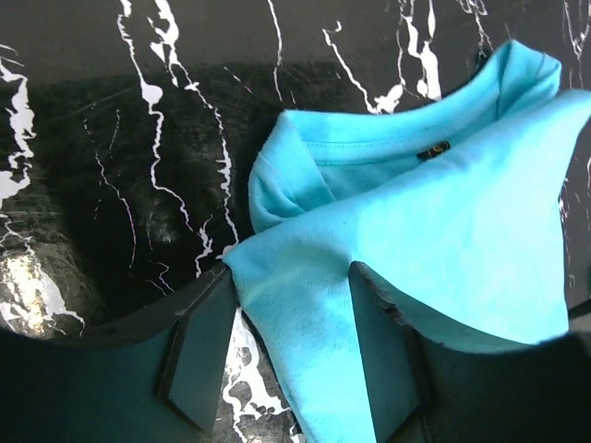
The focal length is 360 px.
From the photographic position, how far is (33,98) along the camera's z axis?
0.113 meters

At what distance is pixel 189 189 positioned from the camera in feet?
0.459

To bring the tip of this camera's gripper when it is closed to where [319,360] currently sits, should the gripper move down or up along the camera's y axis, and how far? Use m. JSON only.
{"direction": "down", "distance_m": 0.040}

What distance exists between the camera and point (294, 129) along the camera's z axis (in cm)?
14.5

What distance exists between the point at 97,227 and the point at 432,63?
17.8 centimetres

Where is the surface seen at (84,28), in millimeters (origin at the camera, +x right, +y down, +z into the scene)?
(-69, -64, 116)

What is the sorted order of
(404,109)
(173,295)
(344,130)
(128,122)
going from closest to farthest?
(173,295) < (128,122) < (344,130) < (404,109)

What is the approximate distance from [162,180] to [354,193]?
8.4 centimetres

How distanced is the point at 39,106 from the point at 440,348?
13.3cm

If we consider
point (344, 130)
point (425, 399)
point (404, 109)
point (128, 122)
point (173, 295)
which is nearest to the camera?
point (425, 399)

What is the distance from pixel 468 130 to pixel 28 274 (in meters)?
0.215

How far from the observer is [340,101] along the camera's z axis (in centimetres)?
16.6

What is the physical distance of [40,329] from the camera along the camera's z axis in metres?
0.123

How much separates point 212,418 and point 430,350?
0.082 meters

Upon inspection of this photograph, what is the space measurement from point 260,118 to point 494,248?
0.468 ft

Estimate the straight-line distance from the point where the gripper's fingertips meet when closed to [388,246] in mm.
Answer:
43

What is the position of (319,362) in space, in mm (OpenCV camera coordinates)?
(10, 60, 157)

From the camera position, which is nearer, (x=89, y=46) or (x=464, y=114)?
(x=89, y=46)

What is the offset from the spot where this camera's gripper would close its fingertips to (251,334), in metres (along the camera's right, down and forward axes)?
(-0.019, 0.030, 0.014)

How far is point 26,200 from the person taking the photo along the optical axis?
116 millimetres

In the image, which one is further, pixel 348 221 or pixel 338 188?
pixel 338 188

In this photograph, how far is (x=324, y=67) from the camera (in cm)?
15.9

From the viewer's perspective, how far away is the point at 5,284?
117mm

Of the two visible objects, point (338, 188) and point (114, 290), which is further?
point (338, 188)

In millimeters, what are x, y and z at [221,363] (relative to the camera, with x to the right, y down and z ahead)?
(-26, 48, 124)

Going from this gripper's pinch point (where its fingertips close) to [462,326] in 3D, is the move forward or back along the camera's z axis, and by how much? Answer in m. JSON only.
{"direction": "back", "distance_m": 0.065}

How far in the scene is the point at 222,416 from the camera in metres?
0.162
